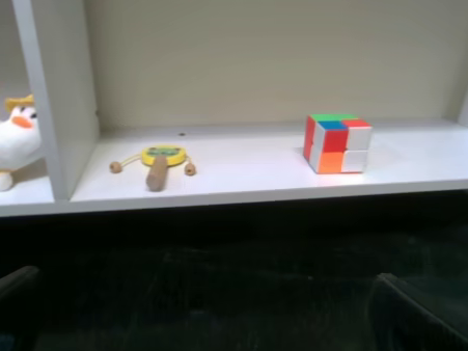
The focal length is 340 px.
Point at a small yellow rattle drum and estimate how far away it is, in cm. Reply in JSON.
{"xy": [161, 157], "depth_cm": 36.6}
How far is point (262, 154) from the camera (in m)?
0.40
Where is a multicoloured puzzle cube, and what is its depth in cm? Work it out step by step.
Position in the image: (338, 133)
Edges: (304, 143), (368, 143)
Apparent size = 368 − 304 = 64 px
Actual size ≈ 6.5 cm
Depth = focal length × actual size ÷ apparent size = 340 × 6.5 ÷ 64 = 34.5 cm
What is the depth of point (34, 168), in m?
0.35
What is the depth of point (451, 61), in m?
0.49
